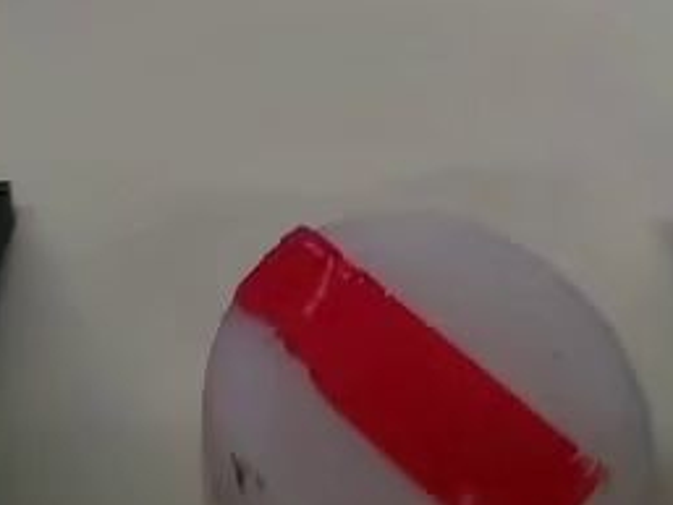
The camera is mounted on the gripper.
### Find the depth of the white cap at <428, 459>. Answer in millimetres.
82

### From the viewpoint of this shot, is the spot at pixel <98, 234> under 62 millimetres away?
no

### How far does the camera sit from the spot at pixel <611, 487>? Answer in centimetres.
8.7

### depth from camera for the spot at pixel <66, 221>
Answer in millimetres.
108

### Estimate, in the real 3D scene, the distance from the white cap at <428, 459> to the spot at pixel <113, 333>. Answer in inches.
1.4

